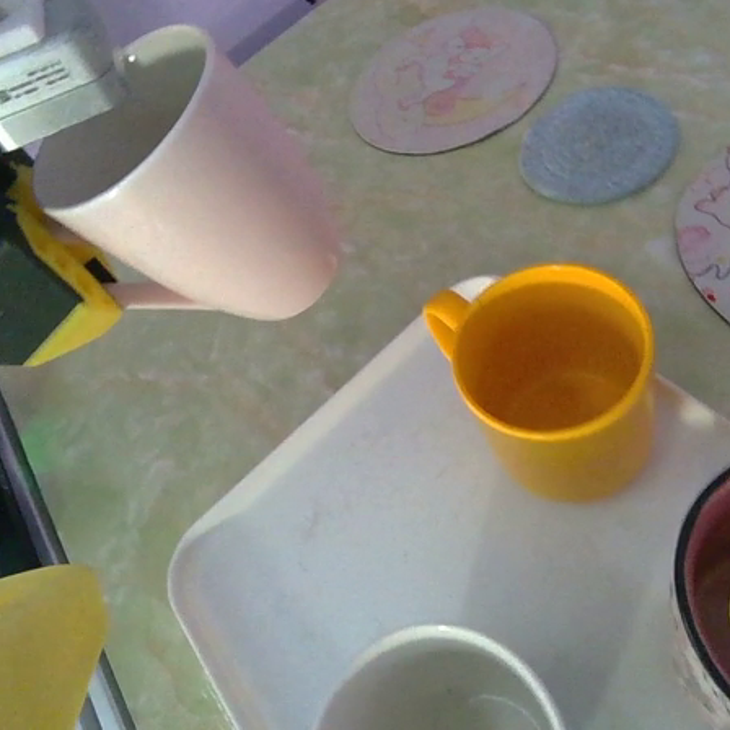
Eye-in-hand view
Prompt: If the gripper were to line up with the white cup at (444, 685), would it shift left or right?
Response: right

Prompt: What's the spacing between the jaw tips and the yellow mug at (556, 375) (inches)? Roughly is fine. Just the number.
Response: 10

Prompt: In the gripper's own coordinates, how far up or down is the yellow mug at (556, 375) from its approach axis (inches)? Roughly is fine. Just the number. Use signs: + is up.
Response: -4

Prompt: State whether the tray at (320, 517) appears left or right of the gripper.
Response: left

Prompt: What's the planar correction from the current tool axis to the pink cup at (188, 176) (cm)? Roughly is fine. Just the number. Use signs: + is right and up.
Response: [-7, 4]

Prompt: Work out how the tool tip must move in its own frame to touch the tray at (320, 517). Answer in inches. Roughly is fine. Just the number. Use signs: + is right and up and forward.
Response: [-2, -7, 8]

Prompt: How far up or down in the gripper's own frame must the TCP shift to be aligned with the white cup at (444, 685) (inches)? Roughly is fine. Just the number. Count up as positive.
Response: -7

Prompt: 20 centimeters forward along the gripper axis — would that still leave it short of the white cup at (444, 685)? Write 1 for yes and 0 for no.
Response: 0

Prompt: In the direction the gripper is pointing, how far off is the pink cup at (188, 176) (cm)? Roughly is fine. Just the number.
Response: 13

